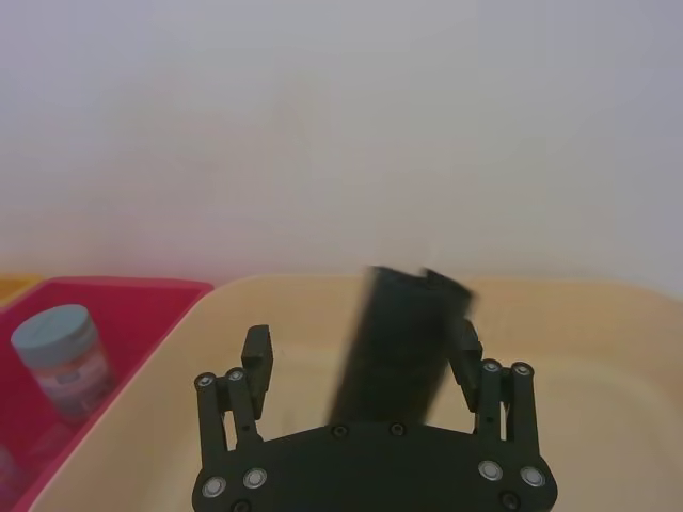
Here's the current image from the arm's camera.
How far into the scene is the point at (441, 415), counting from the camera?
~31.3 centimetres
distance from the point at (417, 30) to the point at (81, 158)?
~31.6 centimetres
What's the distance from my viewpoint to the point at (417, 30)?
~26.9 centimetres
what is distance of the point at (617, 121) to the camera
~28.0 centimetres
Find the distance between the point at (81, 158) and the camera.
~38.3 centimetres
